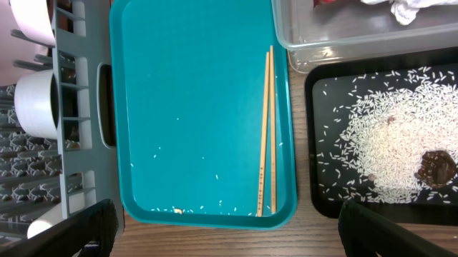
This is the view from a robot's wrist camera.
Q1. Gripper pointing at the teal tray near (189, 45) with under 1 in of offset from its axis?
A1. no

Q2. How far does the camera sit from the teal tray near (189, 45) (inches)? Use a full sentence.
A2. The image puts the teal tray near (189, 45) at a depth of 14.9 in.

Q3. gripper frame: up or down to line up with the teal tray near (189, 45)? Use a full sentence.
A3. For pointing at the teal tray near (189, 45), the required vertical shift in the gripper's own frame is up.

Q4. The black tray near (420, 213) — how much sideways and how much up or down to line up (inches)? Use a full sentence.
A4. Aligning the claw with the black tray near (420, 213) in the gripper's own frame takes 9.0 in right and 5.3 in down.

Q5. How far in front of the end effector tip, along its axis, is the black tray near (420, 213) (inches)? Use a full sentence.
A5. Depth-wise, along the approach, the black tray near (420, 213) lies in front of the fingers by 5.3 in.

